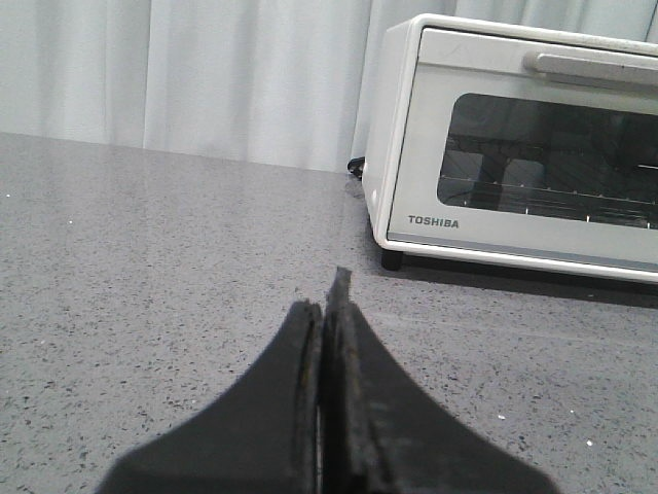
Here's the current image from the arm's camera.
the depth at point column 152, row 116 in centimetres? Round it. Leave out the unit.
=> 74
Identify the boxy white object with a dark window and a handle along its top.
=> It is a Toshiba toaster oven.
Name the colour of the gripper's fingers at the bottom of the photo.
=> Black
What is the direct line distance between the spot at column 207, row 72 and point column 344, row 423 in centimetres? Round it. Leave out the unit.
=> 71
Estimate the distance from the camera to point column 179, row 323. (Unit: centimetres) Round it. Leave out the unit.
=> 32
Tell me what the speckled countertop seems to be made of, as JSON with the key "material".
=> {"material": "granite or similar stone"}
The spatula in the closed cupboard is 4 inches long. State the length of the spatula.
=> The spatula is 4 inches long.
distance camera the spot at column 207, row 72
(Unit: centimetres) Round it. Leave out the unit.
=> 72
